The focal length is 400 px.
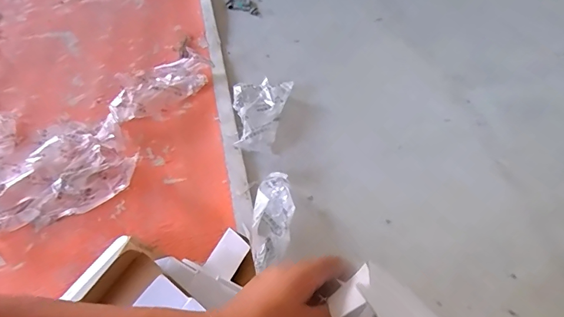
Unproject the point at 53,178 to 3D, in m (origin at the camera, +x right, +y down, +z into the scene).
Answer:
(-0.429, 0.037, 0.750)

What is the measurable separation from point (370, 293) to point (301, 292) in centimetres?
5.4

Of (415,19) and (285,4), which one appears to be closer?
(415,19)

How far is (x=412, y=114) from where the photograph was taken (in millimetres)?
871

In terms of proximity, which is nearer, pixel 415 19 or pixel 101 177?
pixel 101 177

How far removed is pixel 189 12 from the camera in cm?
121.7

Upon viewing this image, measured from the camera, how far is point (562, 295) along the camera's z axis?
0.583 m

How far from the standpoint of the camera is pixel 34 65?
1080 mm

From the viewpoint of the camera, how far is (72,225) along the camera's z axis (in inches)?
27.91

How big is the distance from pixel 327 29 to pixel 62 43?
2.548 feet

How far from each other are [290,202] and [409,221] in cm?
20.9

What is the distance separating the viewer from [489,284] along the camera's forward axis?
24.05 inches

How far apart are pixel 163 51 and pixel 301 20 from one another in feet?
1.314

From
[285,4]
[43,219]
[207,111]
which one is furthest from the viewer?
[285,4]

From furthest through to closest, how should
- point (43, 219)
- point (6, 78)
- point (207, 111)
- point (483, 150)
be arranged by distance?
point (6, 78) → point (207, 111) → point (483, 150) → point (43, 219)

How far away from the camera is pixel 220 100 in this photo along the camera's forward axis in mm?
916

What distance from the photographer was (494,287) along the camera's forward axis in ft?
1.990

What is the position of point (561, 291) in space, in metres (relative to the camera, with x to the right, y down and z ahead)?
(0.410, 0.195, 0.587)

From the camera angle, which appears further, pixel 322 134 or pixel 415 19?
pixel 415 19

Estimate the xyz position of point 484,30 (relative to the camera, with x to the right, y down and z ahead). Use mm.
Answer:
(519, -326, 1021)

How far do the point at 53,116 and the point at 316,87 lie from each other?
624mm

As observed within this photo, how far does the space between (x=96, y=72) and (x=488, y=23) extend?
103.6cm

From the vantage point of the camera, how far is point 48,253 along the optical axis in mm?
685
